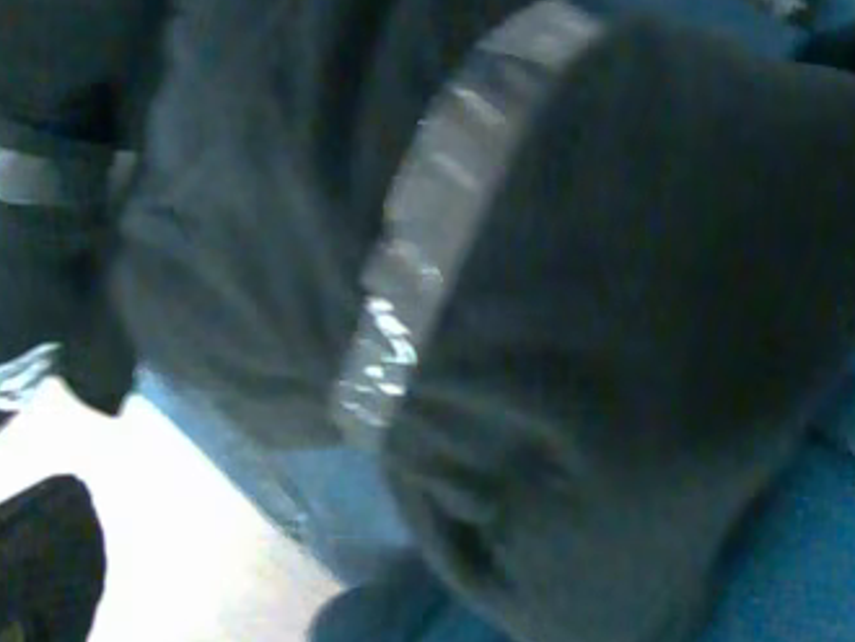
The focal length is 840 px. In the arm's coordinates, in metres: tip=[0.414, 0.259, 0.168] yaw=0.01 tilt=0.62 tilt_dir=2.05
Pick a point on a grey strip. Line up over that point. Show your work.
Grey strip: at (480, 115)
Going straight down, the gripper lands at: (580, 460)
Gap right in the picture ~ -0.016 m
Gap up in the picture ~ 0.057 m
Picture right, in the arm's axes = (cos(yaw), sin(yaw)) = (cos(0.01), sin(0.01)) = (1.000, 0.010)
Picture up, in the arm's axes = (-sin(yaw), cos(yaw)) = (-0.010, 1.000)
Move = gap right * picture right + gap up * picture up = -0.016 * (1.000, 0.010) + 0.057 * (-0.010, 1.000) = (-0.017, 0.057) m
New position = tip + move = (0.414, 0.259) + (-0.017, 0.057) = (0.397, 0.316) m
Distance to move = sqrt((-0.017)**2 + 0.057**2) = 0.059 m
Already lined up (within 0.02 m)? 0.059 >= 0.02, so no
